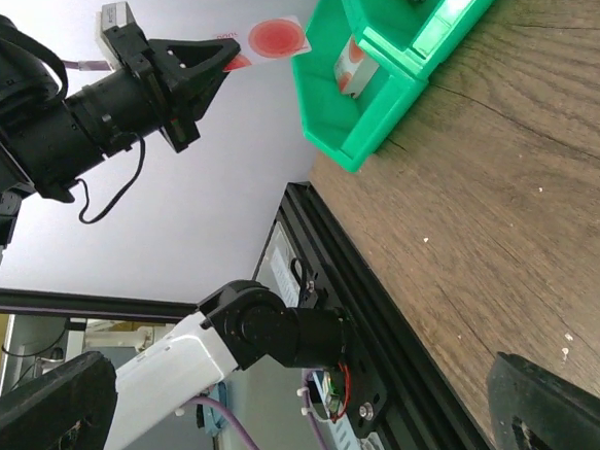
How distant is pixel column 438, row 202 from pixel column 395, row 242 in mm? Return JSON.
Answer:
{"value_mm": 64}
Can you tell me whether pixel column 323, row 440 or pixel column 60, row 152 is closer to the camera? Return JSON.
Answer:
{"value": "pixel column 60, row 152"}
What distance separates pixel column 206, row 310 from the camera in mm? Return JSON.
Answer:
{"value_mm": 395}
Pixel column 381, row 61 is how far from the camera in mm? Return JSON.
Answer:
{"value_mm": 346}
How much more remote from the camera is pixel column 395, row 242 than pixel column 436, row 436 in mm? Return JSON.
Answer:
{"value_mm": 85}
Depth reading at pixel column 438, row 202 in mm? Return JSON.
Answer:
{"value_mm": 344}
